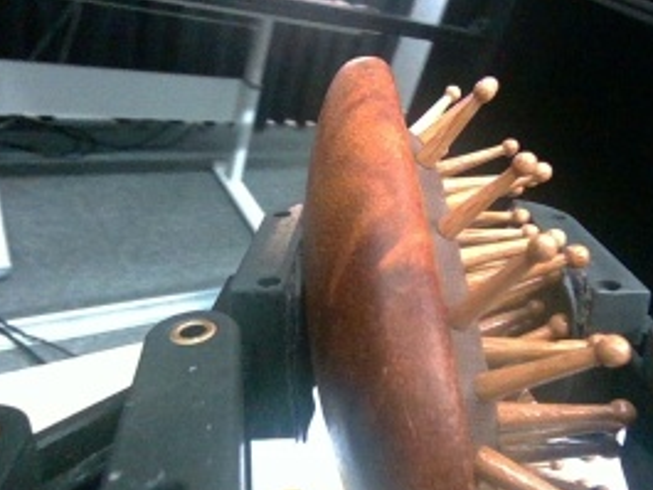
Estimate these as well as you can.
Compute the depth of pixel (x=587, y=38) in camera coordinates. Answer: 1.2 metres
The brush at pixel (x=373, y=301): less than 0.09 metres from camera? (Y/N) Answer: Y
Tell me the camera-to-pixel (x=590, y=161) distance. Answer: 1.2 metres
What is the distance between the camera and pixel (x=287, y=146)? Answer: 2.3 metres
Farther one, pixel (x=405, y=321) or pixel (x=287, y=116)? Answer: Pixel (x=287, y=116)
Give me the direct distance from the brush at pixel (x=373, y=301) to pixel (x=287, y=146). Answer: 2.3 metres
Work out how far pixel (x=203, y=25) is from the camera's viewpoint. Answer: 1.8 metres
